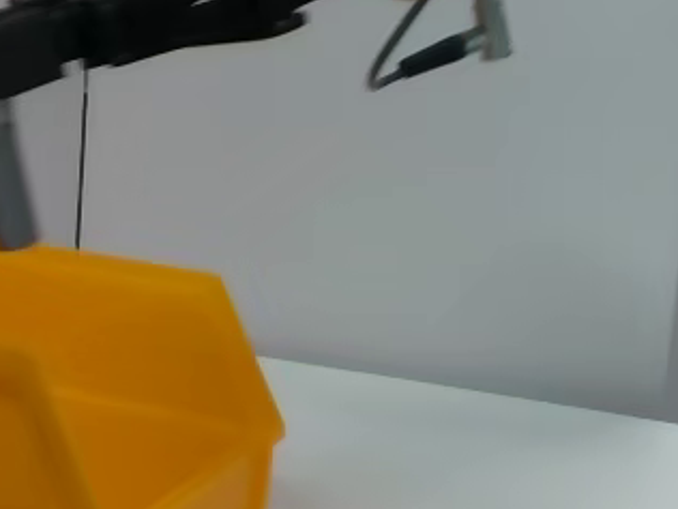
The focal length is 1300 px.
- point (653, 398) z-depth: 32.2 in
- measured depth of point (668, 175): 31.1 in
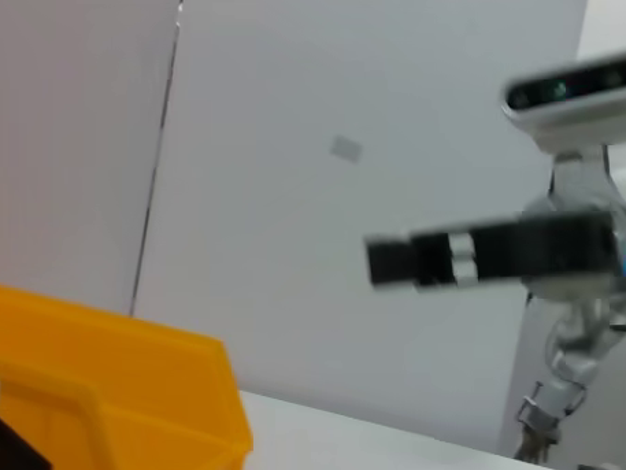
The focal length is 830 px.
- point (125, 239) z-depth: 33.0 in
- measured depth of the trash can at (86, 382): 16.1 in
